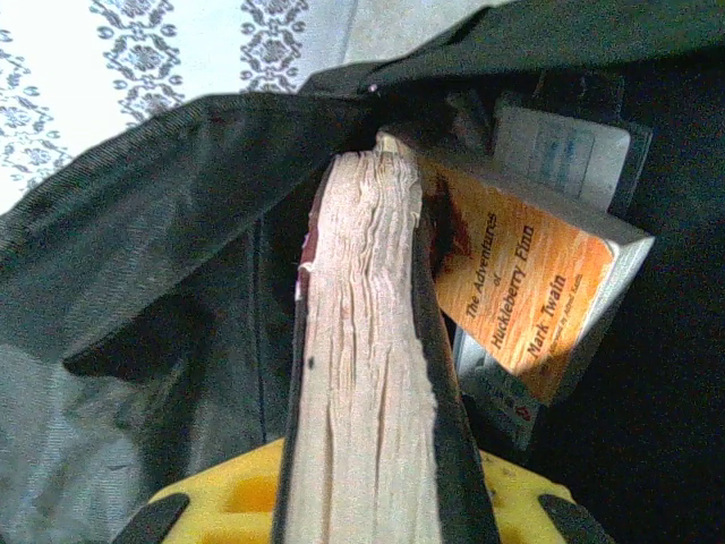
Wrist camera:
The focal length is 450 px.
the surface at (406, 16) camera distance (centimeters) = 37.8
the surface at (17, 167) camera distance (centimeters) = 50.1
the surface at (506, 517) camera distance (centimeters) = 5.9
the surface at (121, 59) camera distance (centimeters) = 43.6
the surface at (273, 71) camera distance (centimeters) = 51.6
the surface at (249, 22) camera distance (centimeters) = 45.1
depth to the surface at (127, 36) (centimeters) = 41.8
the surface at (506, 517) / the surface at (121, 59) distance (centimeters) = 51.9
